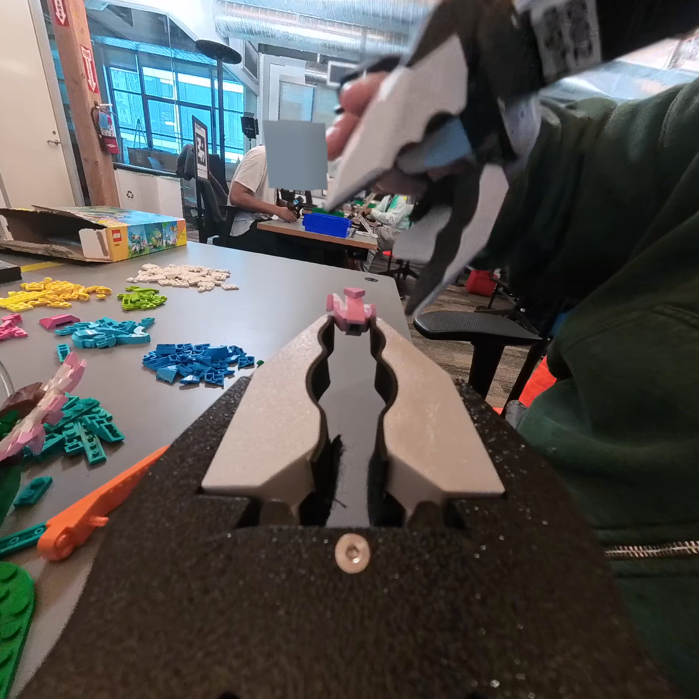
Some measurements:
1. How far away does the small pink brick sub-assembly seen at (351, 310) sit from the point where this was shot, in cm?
Roughly 13.4 cm.
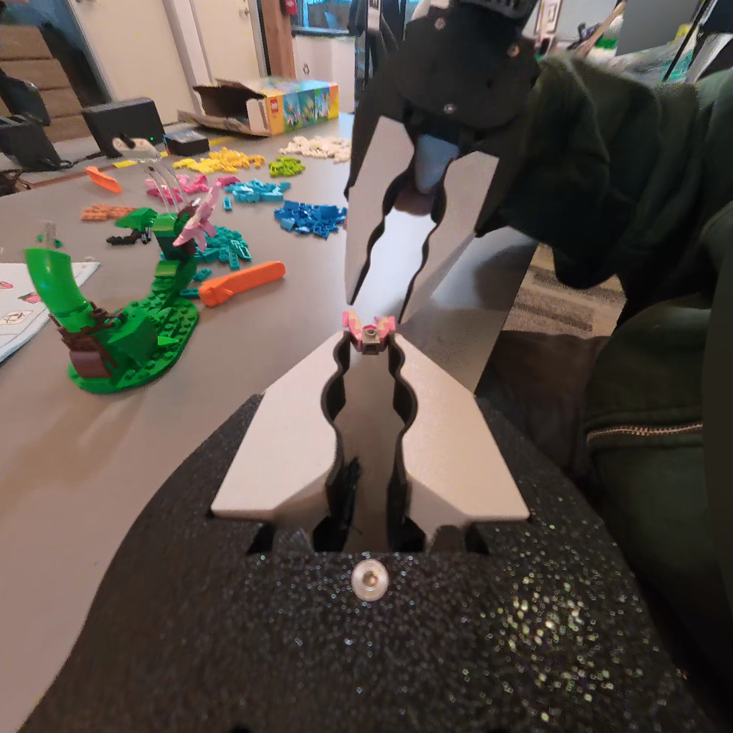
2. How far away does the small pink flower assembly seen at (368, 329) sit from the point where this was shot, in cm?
Roughly 14.2 cm.
